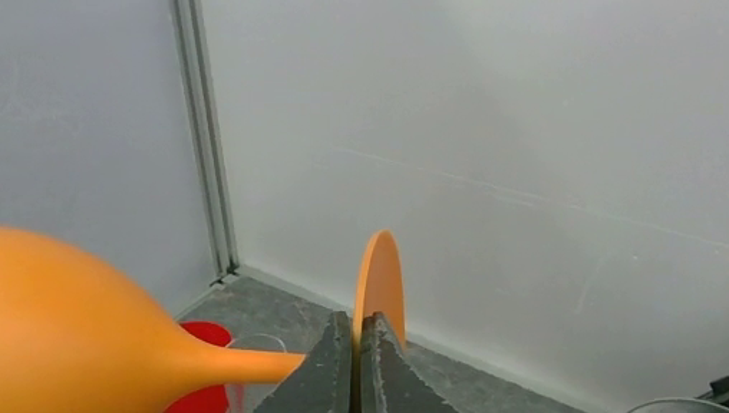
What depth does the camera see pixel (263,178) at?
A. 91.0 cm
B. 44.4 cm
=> A
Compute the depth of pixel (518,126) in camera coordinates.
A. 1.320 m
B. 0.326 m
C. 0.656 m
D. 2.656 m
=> C
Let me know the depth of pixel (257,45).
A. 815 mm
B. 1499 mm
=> A
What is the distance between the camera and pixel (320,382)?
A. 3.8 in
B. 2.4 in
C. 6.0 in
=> A
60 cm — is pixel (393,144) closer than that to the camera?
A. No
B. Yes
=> A
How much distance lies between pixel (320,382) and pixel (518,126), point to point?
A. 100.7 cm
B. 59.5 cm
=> B
